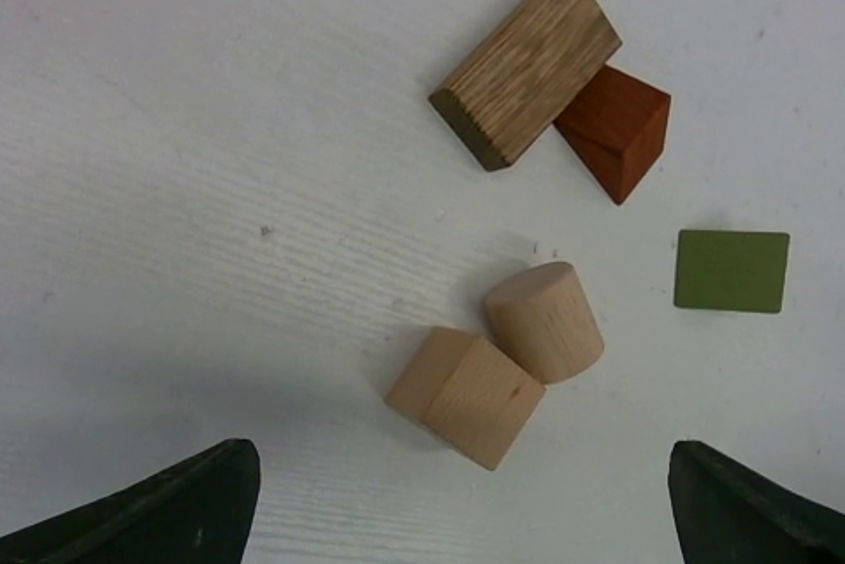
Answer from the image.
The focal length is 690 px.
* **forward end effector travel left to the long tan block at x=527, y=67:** 0.12 meters
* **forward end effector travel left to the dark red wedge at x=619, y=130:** 0.12 meters
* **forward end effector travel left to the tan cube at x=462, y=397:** 0.04 meters
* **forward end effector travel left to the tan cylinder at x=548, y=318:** 0.07 meters
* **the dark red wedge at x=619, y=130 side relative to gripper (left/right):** right
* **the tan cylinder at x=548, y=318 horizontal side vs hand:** right
